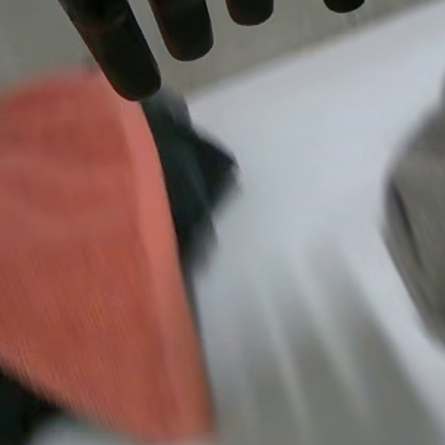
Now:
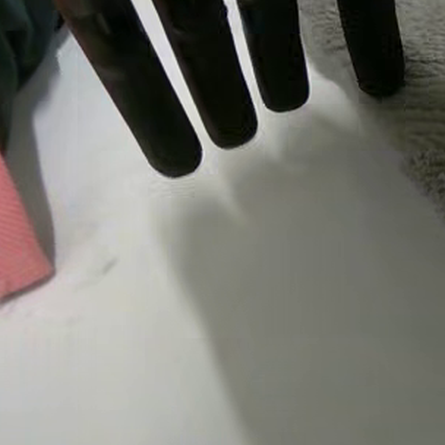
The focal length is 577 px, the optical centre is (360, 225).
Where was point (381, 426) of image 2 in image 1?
out of view
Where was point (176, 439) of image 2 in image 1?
out of view
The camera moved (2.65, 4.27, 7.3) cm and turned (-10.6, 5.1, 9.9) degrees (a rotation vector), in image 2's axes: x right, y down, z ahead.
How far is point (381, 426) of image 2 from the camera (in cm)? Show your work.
Same point in image 1: out of view, so can't triangulate
Depth ≈ 11.7 cm
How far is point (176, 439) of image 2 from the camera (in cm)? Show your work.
Same point in image 1: out of view, so can't triangulate
Depth ≈ 12.9 cm
